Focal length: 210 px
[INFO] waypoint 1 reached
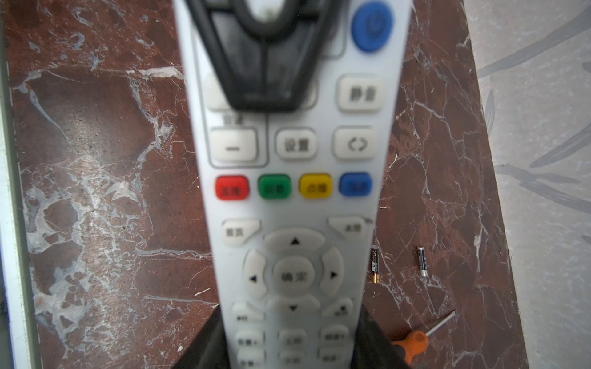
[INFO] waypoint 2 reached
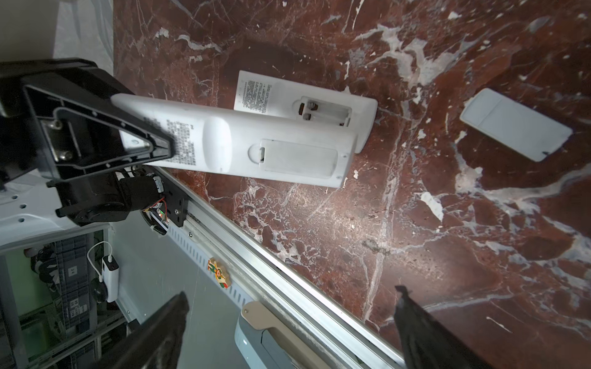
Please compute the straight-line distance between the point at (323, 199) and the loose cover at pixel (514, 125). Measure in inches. 6.6 in
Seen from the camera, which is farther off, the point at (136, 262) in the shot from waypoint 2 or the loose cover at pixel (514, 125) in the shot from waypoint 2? The point at (136, 262) in the shot from waypoint 2
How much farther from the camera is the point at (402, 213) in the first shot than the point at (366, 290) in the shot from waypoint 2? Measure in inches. 3.6 in
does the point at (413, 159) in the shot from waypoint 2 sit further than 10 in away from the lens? No
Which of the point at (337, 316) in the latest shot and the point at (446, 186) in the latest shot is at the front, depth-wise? The point at (446, 186) in the latest shot
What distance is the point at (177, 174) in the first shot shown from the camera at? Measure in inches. 8.4 in
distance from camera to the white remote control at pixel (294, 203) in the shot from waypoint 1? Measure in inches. 2.2 in
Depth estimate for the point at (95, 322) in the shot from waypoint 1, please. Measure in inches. 7.1 in
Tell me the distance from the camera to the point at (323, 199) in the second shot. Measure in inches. 9.8 in
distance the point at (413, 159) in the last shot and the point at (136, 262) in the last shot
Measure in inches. 27.9 in
